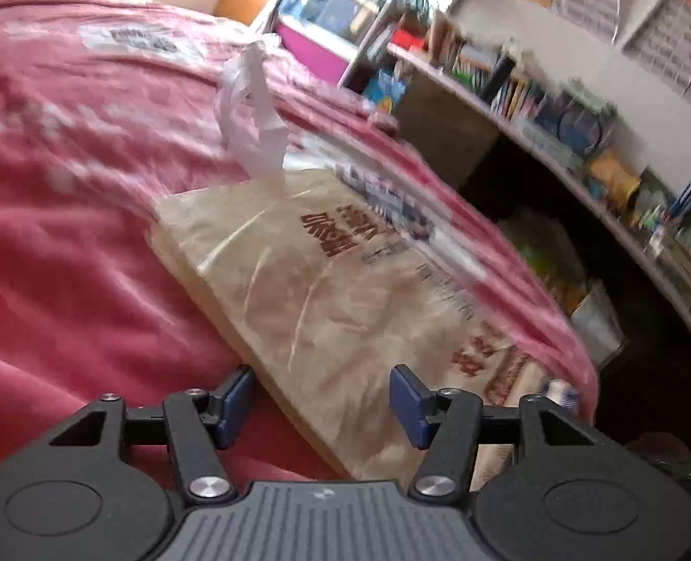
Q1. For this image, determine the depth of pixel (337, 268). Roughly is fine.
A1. I'd estimate 17 cm.

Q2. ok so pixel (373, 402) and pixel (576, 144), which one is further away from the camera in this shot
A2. Pixel (576, 144), it's more distant.

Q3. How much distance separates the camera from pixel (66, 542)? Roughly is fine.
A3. About 3 cm.

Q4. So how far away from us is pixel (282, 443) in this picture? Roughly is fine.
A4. About 14 cm.

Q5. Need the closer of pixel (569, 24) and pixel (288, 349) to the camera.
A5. Pixel (288, 349).

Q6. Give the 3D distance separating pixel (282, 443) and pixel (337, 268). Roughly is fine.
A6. Approximately 8 cm.

